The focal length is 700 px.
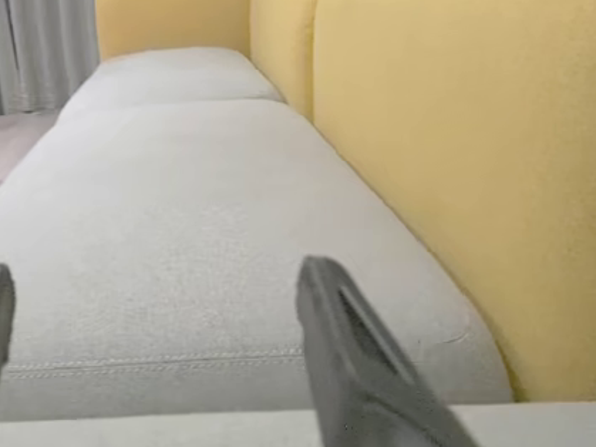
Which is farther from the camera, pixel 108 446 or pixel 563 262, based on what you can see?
pixel 563 262

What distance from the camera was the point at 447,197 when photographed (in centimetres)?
78.8

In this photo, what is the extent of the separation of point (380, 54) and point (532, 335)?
0.539 metres

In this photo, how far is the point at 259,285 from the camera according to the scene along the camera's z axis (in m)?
0.629

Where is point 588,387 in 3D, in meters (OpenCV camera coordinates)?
(0.212, 0.123, 0.577)

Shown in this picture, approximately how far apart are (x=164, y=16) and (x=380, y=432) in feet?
9.064

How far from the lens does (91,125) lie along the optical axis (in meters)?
1.299

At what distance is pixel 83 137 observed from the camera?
46.92 inches

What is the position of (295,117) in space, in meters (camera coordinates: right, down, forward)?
(-0.009, -0.198, 1.350)

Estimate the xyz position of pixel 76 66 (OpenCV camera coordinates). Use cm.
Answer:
(-113.2, -81.4, 348.4)

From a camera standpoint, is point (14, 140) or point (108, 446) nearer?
point (108, 446)

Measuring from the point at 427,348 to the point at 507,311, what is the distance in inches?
3.81

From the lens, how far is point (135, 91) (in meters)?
1.682

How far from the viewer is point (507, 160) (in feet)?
2.140

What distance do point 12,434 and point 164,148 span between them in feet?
2.373

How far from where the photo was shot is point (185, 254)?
0.675 metres

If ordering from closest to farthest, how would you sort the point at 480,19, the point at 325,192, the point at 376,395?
the point at 376,395 < the point at 480,19 < the point at 325,192

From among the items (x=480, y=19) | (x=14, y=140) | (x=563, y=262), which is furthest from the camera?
(x=14, y=140)

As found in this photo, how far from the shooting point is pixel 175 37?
8.837 ft

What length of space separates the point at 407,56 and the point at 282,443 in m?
0.636

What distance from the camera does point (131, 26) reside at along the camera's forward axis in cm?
268.3

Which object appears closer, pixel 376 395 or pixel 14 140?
pixel 376 395

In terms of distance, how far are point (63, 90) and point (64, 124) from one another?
2.294m
